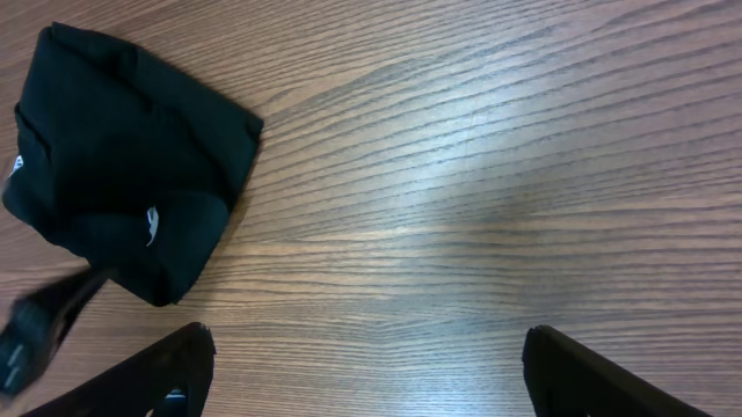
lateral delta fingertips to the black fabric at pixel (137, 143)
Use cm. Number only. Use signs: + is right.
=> -19.9
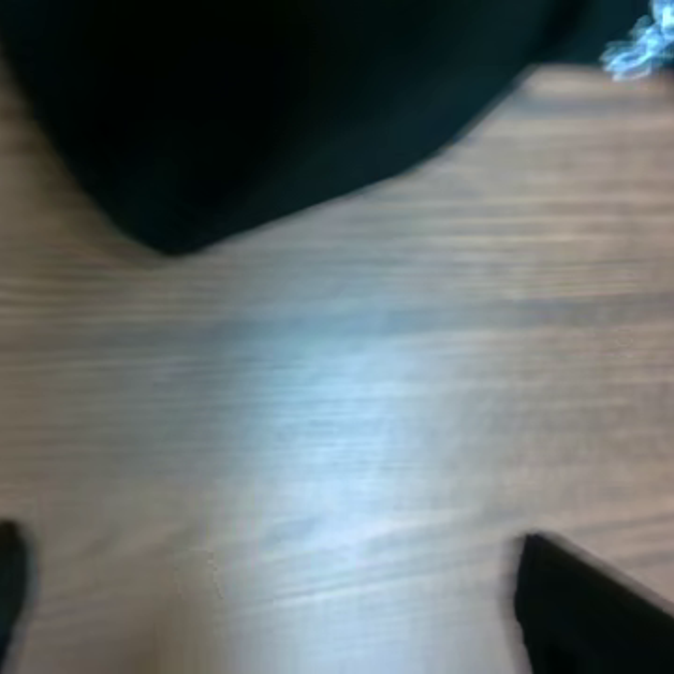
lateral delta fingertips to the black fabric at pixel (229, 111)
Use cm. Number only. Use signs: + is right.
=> -1.2
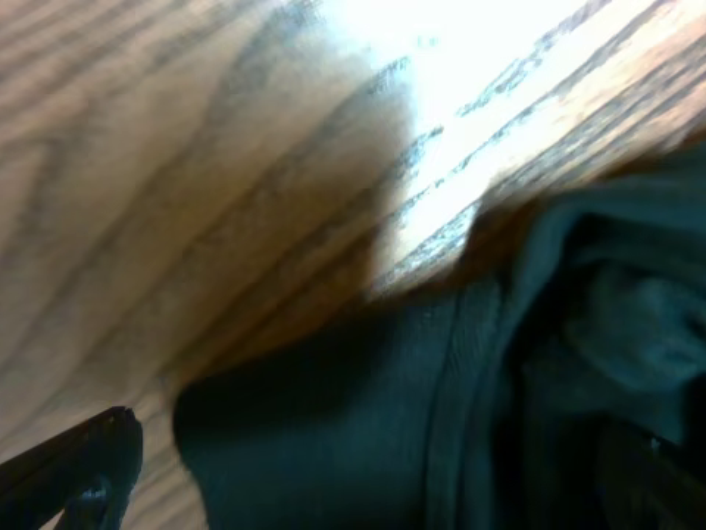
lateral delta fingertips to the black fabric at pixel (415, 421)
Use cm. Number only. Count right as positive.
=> 1.1
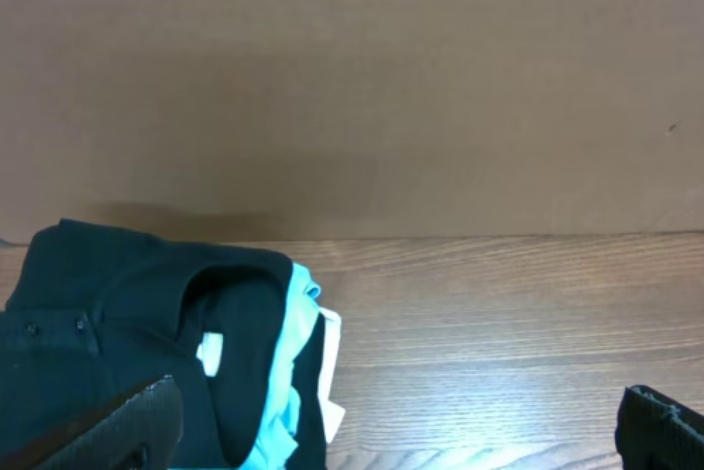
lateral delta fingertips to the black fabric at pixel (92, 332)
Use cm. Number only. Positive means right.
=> -22.1
